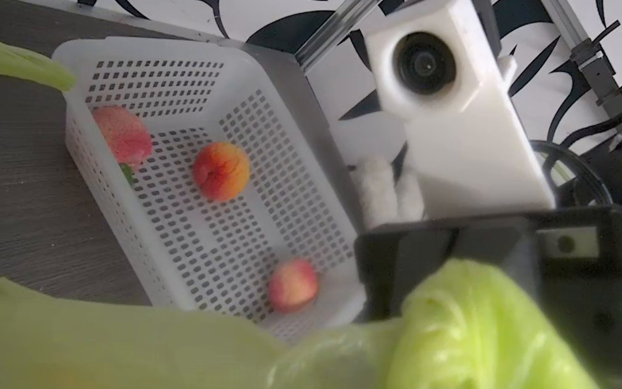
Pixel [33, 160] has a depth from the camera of 45.4 centimeters.
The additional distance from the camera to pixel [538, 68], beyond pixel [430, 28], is 53.9 centimeters.
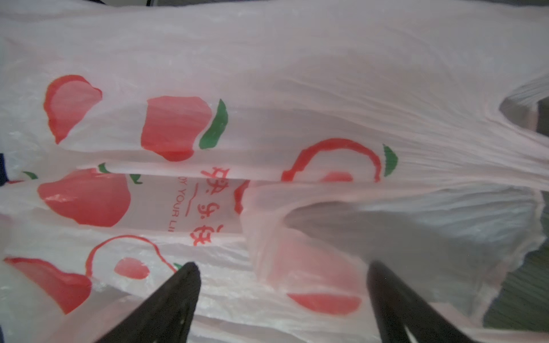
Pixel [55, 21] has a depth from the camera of 16.3 centimeters.
